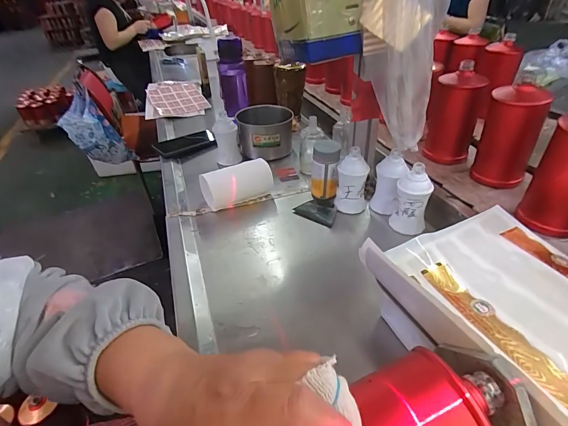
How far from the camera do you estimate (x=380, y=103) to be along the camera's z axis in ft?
1.655

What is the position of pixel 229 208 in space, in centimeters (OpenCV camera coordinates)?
(-10.5, -0.8, 63.3)

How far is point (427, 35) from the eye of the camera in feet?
1.422

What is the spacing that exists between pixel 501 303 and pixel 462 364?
0.518 feet

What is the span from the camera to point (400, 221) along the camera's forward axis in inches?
21.88

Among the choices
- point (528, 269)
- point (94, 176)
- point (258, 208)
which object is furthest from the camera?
point (94, 176)

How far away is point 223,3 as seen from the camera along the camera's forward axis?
2.191 meters

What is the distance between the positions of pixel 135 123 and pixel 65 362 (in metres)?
1.454

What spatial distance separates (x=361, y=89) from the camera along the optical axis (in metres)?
0.564

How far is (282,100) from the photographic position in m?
0.959

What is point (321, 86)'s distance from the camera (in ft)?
3.735

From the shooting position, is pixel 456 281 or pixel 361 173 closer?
pixel 456 281

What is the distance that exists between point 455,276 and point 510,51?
0.686 metres

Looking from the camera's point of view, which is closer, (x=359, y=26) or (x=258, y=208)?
(x=359, y=26)

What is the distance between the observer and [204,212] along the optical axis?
0.628 m

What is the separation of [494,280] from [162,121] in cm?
97.8

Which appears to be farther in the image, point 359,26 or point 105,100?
point 105,100

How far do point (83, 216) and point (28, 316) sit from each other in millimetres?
1714

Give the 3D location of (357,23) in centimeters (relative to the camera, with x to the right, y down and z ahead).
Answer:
(10.1, -25.9, 44.3)

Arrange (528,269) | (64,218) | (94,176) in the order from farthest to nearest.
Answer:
(94,176) → (64,218) → (528,269)

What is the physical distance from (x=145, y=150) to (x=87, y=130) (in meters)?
0.234

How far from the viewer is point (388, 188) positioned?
0.575m

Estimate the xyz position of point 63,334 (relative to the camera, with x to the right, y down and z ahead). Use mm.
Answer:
(-162, 89, 241)
